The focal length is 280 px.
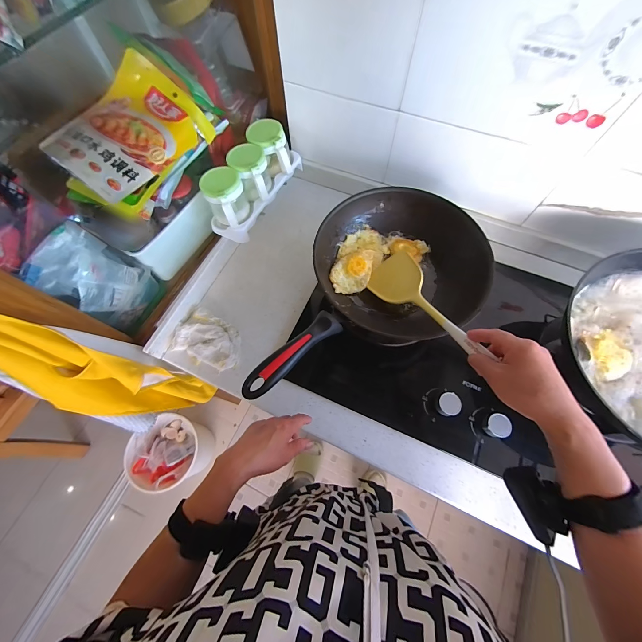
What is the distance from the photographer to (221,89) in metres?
0.59

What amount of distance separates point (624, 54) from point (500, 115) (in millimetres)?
145

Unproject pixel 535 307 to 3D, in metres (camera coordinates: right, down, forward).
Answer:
(0.640, -0.040, 0.837)

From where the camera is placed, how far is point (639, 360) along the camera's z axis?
0.44 metres

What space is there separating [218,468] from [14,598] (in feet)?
5.37

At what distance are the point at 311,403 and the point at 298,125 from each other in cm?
62.7

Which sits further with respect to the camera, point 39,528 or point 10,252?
point 39,528

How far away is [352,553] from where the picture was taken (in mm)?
244

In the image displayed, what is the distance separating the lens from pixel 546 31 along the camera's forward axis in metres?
0.38

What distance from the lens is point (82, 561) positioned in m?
1.07

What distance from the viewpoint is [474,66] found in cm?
44.2

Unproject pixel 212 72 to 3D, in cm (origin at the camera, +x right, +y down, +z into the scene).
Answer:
(-21.1, -48.2, 54.4)

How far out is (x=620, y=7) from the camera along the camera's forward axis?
1.118 feet

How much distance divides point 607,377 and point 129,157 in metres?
0.84

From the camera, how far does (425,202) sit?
1.812ft

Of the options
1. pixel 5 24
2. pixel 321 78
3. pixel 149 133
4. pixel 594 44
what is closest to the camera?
pixel 5 24

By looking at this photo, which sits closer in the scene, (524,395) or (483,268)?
(524,395)

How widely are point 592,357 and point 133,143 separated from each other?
0.83 metres

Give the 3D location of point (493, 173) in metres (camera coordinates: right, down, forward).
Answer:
(0.351, -0.300, 0.573)

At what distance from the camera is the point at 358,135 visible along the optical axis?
634 mm

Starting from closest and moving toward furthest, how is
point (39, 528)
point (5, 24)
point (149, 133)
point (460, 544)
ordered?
point (5, 24) → point (149, 133) → point (460, 544) → point (39, 528)

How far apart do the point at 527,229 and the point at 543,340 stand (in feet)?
0.84

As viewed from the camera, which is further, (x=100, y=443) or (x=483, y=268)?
(x=100, y=443)
